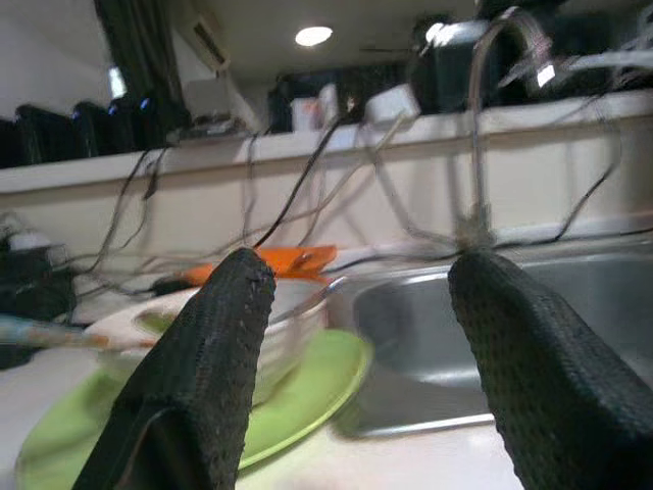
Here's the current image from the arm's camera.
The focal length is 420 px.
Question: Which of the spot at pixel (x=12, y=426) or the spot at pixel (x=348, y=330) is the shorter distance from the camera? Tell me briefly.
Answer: The spot at pixel (x=12, y=426) is nearer the lens.

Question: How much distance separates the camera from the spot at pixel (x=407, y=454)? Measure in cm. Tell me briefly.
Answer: The spot at pixel (x=407, y=454) sits about 21.9 centimetres away.

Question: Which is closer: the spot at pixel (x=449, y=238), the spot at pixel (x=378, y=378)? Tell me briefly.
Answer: That would be the spot at pixel (x=378, y=378).

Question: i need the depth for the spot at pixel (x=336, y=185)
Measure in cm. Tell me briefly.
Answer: Approximately 69.3 centimetres.

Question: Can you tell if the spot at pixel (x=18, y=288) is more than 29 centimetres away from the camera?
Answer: yep

